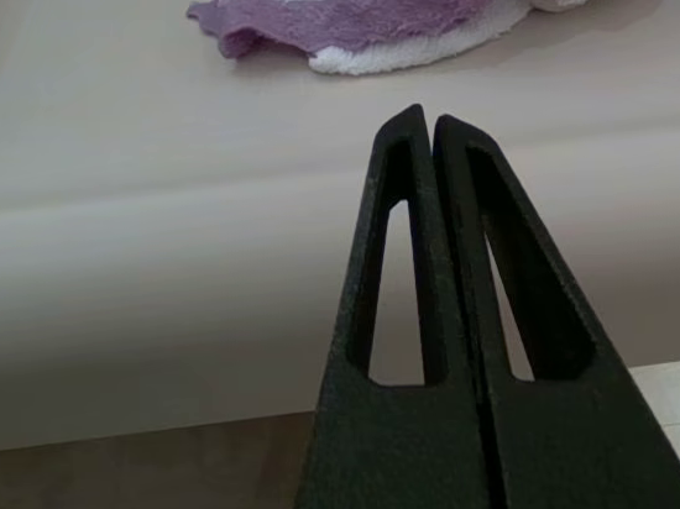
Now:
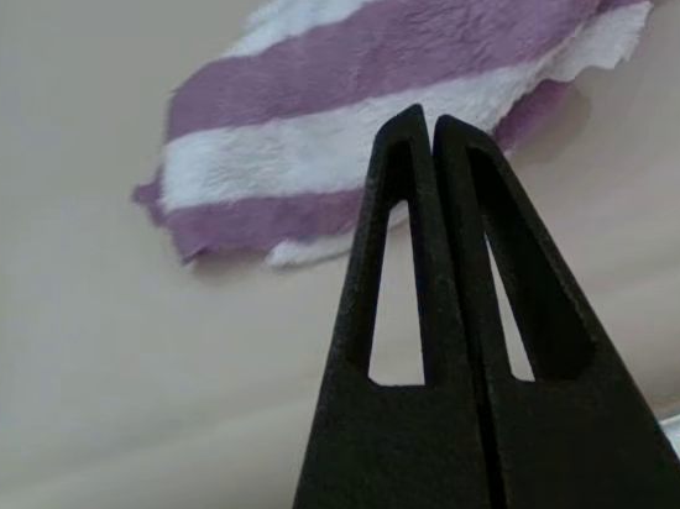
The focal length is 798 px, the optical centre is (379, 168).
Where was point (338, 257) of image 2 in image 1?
[387, 76]
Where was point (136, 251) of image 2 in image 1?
[182, 54]
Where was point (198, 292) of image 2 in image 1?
[236, 88]
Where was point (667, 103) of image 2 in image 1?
out of view
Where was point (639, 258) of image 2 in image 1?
out of view
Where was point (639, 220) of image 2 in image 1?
out of view
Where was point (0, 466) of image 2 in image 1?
out of view
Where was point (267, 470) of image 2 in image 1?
[269, 227]
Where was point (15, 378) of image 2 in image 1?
[28, 135]
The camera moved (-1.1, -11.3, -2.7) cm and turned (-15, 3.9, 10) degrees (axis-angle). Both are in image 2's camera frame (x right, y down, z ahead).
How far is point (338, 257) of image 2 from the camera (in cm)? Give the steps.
In image 1: (387, 76)
Lens distortion: small
Corrected for the turn = (387, 76) rotated by (15, -3.9, -10) degrees = (295, -142)
Shift in y = -142 - 257 = -399 px
Pixels from centre = -142 - 168 = -310 px
Depth = (focal length * move down - pixels from centre * move ahead) / shift = (798 * (-11.3) - (-310) * (-2.7)) / (-399) = (-9017.4 - 837) / (-399) = -9854.4 / (-399) = 24.7 cm
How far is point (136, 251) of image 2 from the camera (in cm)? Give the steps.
In image 1: (182, 54)
Lens distortion: small
Corrected for the turn = (182, 54) rotated by (15, -3.9, -10) degrees = (69, -131)
Shift in y = -131 - 251 = -382 px
Pixels from centre = -131 - 168 = -299 px
Depth = (focal length * move down - pixels from centre * move ahead) / shift = (798 * (-11.3) - (-299) * (-2.7)) / (-382) = (-9017.4 - 807.3) / (-382) = -9824.7 / (-382) = 25.7 cm
